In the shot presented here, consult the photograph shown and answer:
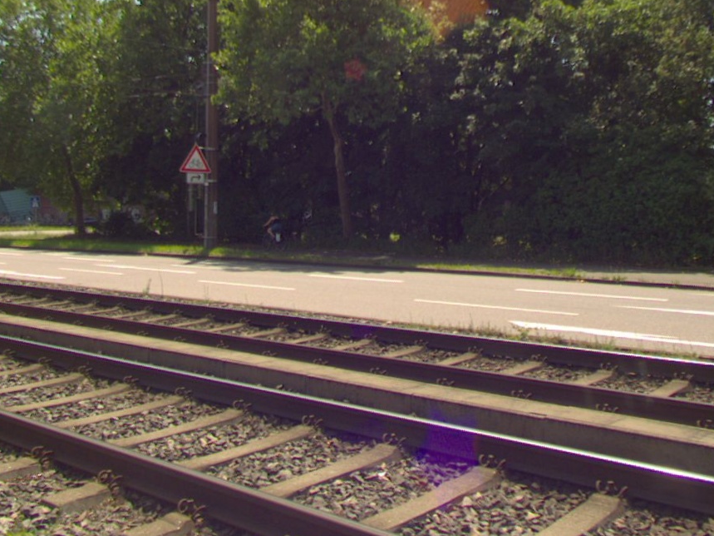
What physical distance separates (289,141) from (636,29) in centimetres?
2213

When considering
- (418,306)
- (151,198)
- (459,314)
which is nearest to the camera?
(459,314)

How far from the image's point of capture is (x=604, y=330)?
424 inches

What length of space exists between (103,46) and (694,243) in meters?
28.2

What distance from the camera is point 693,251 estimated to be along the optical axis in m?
22.3

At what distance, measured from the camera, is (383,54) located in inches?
1067

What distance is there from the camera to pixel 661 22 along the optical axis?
82.0 ft

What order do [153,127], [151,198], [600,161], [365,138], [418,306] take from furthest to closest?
[151,198]
[153,127]
[365,138]
[600,161]
[418,306]

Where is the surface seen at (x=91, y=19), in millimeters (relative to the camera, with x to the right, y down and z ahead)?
(-15297, -13863, 46649)

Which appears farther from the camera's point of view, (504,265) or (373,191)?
(373,191)

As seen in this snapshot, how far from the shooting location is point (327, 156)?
117 ft

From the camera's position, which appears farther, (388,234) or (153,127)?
(153,127)

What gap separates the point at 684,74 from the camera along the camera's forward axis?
2284 cm

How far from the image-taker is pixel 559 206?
25.5 meters

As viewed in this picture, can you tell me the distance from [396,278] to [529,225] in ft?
23.4

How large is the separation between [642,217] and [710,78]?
4285 millimetres

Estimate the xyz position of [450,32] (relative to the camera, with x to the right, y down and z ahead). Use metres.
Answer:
(3.32, -8.01, 28.49)

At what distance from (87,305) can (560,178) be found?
17.1m

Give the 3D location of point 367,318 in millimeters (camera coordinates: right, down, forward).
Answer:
(156, 677, 11813)

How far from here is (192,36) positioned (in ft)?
132

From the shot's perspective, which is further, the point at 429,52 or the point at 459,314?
the point at 429,52

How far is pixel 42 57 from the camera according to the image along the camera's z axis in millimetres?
44882

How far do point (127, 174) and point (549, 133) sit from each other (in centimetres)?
2505
